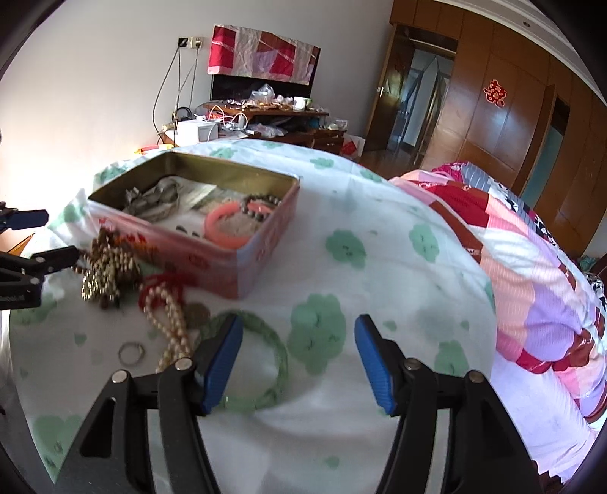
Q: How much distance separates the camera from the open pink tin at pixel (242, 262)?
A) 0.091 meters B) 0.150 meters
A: B
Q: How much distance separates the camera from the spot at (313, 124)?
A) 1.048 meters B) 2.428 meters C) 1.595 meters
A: C
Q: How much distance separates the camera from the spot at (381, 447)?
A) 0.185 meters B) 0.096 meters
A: B
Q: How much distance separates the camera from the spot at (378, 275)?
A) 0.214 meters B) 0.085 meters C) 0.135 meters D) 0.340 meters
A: A
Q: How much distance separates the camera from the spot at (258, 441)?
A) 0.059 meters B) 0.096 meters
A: B
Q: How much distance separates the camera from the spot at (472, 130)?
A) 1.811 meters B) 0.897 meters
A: A
